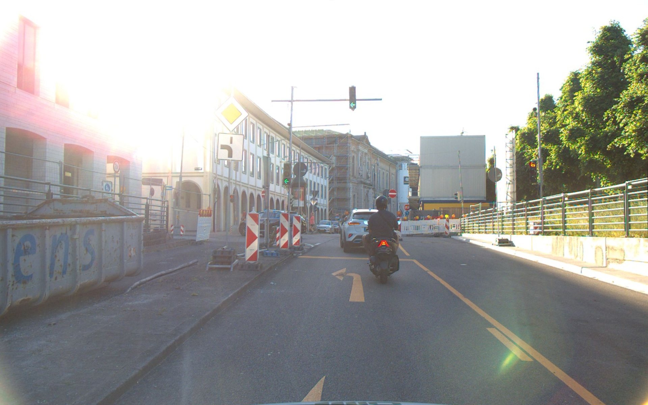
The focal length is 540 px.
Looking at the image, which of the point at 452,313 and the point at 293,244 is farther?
the point at 293,244

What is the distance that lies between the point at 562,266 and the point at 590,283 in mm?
3447

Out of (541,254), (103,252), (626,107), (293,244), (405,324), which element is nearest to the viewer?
(405,324)

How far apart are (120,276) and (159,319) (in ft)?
9.70

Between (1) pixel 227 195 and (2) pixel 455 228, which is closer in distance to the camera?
(2) pixel 455 228

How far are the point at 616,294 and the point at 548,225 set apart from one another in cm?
1036

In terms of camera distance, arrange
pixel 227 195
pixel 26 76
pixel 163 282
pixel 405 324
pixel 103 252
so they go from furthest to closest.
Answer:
pixel 227 195 > pixel 26 76 > pixel 163 282 > pixel 103 252 > pixel 405 324

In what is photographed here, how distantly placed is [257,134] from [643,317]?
163 ft

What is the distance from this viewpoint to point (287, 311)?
25.7ft

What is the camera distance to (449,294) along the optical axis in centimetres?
964

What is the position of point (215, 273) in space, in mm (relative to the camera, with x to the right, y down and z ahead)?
(-2326, 1446, 11096)

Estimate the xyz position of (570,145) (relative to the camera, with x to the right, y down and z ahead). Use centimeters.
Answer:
(1324, -281, 2995)

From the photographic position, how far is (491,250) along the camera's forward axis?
21419 mm

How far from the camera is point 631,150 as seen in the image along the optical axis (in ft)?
75.2

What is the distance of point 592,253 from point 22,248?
13.3 metres

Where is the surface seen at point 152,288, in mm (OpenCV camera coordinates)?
(-2884, 1391, 8900)

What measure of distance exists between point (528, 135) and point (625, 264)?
31.7m

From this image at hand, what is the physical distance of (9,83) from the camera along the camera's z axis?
1936 centimetres

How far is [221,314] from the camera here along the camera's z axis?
294 inches

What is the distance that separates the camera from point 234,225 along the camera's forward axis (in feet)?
131

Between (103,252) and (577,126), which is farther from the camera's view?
(577,126)

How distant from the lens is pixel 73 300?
28.2 feet

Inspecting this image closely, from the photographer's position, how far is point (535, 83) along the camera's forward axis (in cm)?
2067
